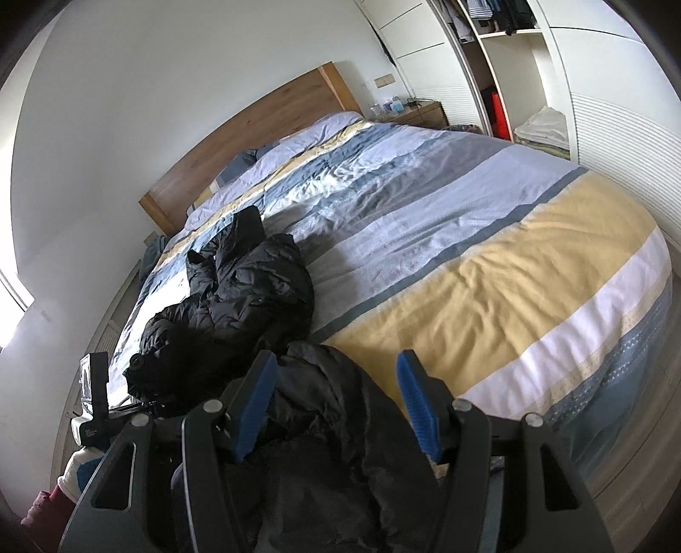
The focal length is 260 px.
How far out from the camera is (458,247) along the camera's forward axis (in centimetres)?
36.4

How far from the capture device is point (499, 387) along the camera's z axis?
0.708ft

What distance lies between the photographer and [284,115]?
158.4 cm

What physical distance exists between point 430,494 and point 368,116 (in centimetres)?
217.7

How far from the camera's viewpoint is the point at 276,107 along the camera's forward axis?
1533 millimetres

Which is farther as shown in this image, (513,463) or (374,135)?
(374,135)

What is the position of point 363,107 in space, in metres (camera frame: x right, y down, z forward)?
(0.204, -1.407, 1.696)

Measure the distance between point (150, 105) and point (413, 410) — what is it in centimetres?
236.7

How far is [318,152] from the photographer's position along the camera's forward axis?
127.2cm

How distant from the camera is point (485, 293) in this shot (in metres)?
0.29

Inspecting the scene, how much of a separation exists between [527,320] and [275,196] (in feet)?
3.37

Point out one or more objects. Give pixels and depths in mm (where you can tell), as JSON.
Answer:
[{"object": "open wardrobe", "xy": [532, 85]}, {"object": "jacket", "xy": [238, 298], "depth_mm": 396}, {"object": "wooden headboard", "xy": [256, 141], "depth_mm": 1642}, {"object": "nightstand", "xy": [422, 113], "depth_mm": 1470}, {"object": "striped quilt", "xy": [511, 255], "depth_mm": 301}, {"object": "cuff", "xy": [145, 370], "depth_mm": 289}]

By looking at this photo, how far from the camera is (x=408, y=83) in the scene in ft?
5.21

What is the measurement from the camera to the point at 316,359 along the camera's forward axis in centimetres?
28.8

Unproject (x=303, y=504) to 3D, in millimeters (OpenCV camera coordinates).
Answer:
(-28, 177, 157)

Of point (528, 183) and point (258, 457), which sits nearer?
point (258, 457)

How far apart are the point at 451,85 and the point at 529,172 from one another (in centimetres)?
138.0

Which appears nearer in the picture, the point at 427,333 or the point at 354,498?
the point at 354,498
